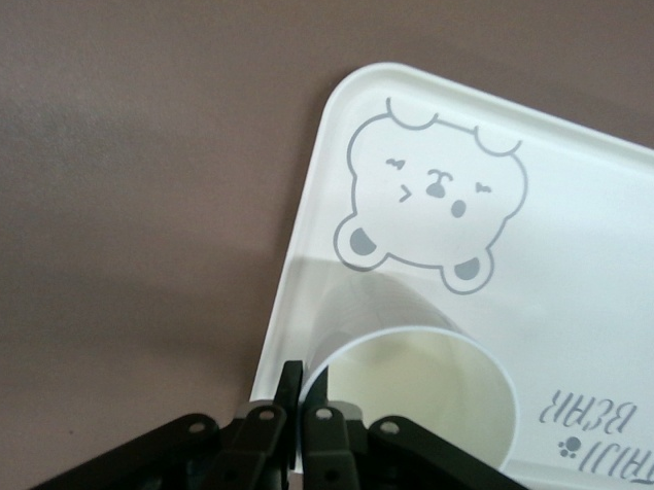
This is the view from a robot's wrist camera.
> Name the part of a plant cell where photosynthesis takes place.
The chloroplast
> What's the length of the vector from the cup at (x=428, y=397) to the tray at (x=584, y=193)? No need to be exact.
~15 cm
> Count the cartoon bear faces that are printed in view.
There is one cartoon bear face.
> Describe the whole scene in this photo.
A black gripper is at the rim of a white cup that rests on a white tray. The tray has a grey cartoon bear face and some upside-down lettering printed on it, and it sits on a plain brownish surface.
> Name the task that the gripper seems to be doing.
Grasping or placing a cup
